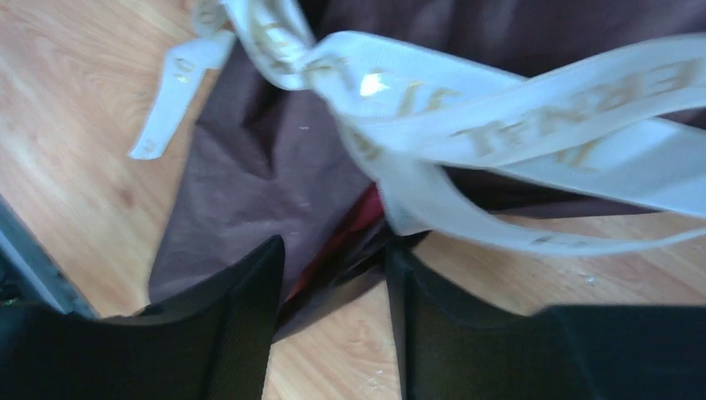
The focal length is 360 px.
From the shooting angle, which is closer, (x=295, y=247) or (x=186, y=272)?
(x=295, y=247)

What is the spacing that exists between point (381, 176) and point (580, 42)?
0.284 ft

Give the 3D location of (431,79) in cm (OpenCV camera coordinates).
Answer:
(2.4, -3.5, 10.7)

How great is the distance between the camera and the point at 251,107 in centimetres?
17.7

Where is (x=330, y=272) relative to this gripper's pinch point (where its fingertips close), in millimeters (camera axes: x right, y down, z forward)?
(-3, 14, 11)

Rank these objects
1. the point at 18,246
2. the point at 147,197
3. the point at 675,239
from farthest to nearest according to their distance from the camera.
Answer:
the point at 18,246 > the point at 147,197 > the point at 675,239

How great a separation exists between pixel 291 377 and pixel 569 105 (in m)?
0.199

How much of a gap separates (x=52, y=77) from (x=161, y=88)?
0.133 metres

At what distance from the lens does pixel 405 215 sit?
0.434ft

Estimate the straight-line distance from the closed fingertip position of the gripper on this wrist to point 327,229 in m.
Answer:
0.012

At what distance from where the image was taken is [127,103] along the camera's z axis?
0.808ft

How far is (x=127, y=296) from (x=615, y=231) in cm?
31.2

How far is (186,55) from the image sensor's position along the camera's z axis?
208 mm

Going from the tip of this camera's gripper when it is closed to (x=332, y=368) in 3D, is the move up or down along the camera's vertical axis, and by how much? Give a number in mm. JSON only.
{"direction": "down", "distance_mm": 75}

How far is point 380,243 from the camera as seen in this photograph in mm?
152

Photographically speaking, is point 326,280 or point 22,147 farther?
point 22,147

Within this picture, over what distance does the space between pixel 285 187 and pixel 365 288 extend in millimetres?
63

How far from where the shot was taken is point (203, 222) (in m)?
0.194

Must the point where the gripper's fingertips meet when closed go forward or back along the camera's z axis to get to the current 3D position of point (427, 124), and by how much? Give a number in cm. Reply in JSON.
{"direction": "back", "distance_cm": 4.3}

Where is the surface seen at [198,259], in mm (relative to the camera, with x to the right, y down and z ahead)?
(-86, 35, 202)

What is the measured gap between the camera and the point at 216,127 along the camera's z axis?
0.186 meters

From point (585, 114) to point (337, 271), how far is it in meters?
0.109

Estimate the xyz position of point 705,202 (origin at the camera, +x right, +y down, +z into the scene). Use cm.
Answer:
(10.4, 0.1, 10.4)

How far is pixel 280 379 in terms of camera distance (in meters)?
0.216

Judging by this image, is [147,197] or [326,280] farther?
[147,197]

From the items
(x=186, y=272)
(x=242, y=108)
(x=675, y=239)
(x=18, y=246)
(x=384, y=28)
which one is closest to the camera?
(x=675, y=239)

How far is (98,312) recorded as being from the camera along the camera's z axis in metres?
0.297
